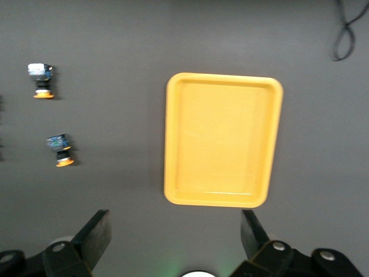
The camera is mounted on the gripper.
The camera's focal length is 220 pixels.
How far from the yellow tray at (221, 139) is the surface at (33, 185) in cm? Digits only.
53.1

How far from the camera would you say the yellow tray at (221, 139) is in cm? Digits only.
56.9

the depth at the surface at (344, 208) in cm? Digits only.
61.7

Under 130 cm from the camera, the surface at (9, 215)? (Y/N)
Y.

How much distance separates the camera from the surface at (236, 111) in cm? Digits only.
55.0

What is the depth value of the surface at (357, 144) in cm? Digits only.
56.9

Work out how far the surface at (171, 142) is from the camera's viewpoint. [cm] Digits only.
55.1

